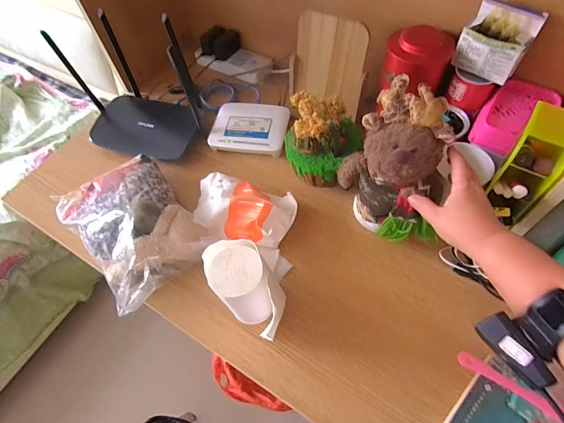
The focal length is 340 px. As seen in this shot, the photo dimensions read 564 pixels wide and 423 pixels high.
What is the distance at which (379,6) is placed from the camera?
0.651 metres

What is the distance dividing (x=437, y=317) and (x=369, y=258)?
4.97 inches

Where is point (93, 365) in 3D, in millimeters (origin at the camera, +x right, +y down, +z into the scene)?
(-747, 609, 1363)

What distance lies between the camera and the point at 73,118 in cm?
106.6

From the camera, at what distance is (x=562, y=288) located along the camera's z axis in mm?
310

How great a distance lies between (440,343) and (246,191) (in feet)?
1.187

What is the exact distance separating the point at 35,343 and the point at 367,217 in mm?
1220

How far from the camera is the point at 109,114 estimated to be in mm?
754

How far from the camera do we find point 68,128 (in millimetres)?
1033

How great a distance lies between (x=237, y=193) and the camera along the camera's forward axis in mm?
557

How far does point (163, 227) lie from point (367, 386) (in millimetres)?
361

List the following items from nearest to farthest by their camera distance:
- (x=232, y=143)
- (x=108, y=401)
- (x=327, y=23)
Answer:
(x=327, y=23), (x=232, y=143), (x=108, y=401)

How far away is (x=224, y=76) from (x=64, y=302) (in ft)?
3.125

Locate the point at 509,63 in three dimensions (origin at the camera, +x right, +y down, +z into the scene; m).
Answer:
(0.329, -0.213, 0.498)

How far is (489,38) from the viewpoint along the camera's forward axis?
0.494 metres

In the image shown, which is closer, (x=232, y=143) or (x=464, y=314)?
(x=464, y=314)

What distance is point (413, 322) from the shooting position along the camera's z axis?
495 millimetres

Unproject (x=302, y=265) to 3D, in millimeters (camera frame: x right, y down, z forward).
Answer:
(34, 86, 552)

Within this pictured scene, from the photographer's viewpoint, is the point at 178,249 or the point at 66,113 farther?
the point at 66,113

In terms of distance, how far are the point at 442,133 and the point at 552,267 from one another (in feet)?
0.615

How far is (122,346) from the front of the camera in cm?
130.0

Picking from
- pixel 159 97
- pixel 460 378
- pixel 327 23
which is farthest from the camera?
pixel 159 97

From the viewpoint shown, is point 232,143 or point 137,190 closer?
point 137,190
